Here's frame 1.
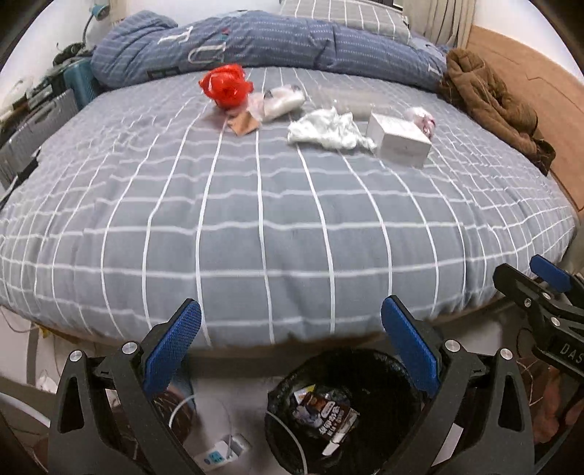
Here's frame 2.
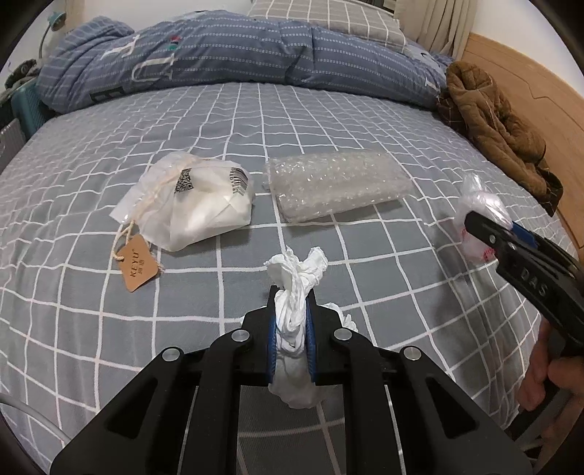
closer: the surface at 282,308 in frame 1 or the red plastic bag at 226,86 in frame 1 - The surface at 282,308 in frame 1
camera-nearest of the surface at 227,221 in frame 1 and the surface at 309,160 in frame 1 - The surface at 227,221 in frame 1
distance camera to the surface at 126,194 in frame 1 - 18.0 cm
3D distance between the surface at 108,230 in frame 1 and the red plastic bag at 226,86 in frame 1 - 21.9 cm
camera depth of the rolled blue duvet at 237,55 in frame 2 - 44.3 cm
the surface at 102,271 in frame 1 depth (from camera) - 14.1 cm
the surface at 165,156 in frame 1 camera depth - 22.6 cm
